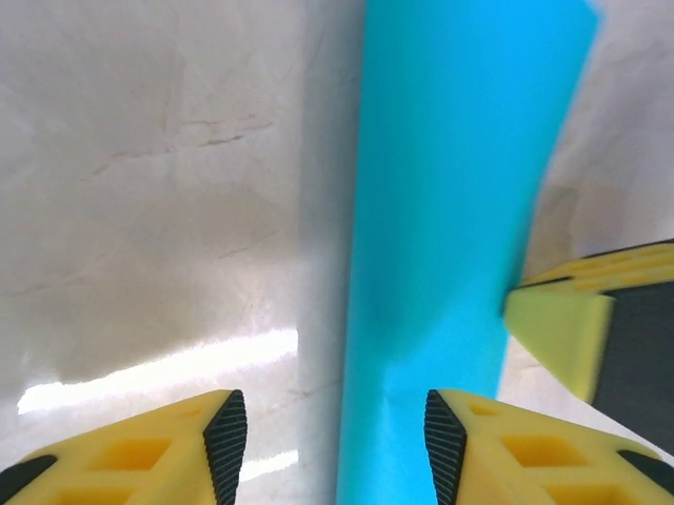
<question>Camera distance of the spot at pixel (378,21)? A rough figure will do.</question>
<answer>0.10 meters.</answer>
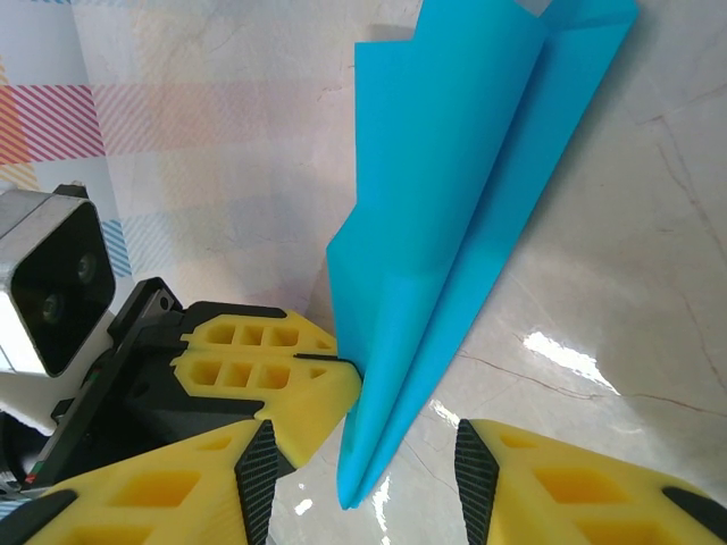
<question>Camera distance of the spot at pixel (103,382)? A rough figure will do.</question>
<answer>0.15 meters.</answer>
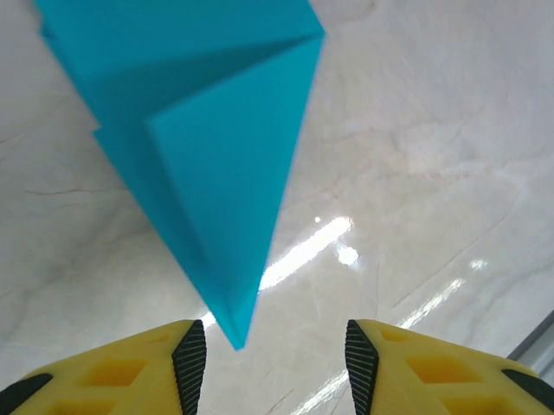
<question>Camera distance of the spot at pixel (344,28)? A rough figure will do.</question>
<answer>0.15 meters.</answer>
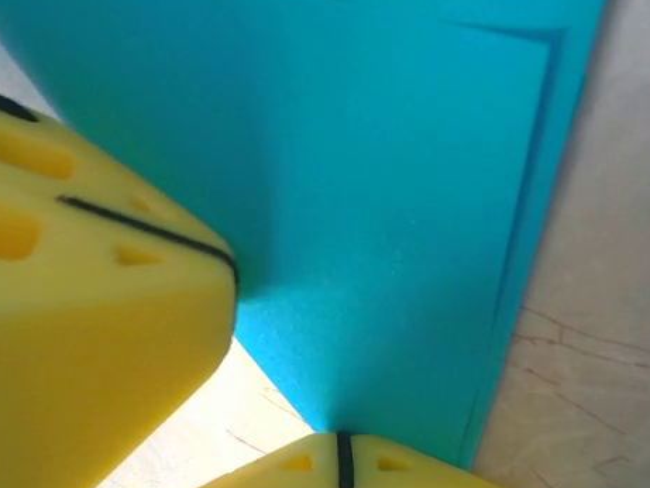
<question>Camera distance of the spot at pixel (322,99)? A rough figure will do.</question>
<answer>0.06 meters.</answer>
